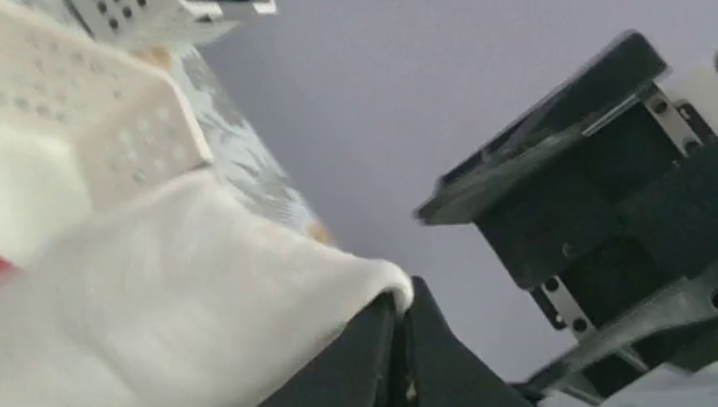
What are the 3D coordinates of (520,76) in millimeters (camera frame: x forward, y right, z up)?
(753, 176, 138)

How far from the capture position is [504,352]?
0.858 m

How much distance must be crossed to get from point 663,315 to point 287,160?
0.626 m

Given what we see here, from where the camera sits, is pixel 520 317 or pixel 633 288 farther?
pixel 520 317

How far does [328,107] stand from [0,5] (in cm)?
46.3

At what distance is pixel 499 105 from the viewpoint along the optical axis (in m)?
0.766

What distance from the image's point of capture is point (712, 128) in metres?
0.271

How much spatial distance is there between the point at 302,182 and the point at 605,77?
0.594 metres

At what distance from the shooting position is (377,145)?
2.638ft

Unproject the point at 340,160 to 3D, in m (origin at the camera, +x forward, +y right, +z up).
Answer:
(0.816, -0.020, 0.050)

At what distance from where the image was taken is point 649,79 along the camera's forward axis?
258 mm

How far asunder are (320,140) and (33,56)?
0.436 m

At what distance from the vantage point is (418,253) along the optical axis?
0.837 metres

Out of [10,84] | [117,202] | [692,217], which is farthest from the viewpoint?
[117,202]

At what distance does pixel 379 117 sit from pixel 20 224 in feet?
1.500

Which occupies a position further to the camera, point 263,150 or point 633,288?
point 263,150

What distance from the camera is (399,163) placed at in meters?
0.806

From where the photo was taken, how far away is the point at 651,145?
0.850 feet

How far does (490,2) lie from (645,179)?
20.50 inches

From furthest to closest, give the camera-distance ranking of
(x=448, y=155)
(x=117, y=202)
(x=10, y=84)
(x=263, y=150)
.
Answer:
(x=448, y=155) → (x=263, y=150) → (x=117, y=202) → (x=10, y=84)

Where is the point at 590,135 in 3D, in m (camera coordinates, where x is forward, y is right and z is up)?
(0.259, 0.088, 0.026)

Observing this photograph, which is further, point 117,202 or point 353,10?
point 353,10

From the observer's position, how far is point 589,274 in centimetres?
26.6
